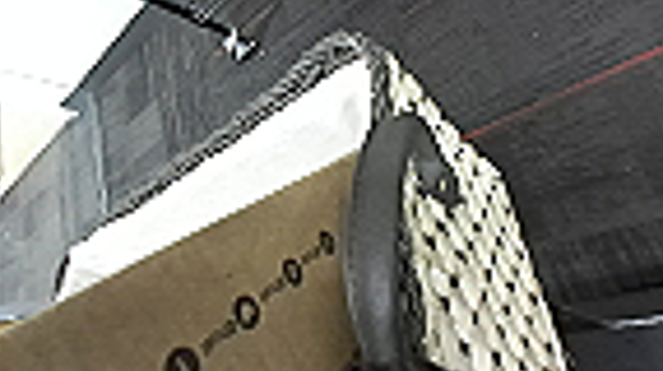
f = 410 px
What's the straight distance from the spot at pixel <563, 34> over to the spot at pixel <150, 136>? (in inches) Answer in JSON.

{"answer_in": 56.1}

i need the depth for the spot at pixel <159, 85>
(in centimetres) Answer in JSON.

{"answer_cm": 156.6}

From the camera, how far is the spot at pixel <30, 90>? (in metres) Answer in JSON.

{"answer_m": 1.737}

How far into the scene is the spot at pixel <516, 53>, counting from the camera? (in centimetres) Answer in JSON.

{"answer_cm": 77.8}

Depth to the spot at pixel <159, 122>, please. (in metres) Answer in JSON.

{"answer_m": 1.551}

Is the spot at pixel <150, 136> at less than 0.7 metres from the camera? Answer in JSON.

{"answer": false}

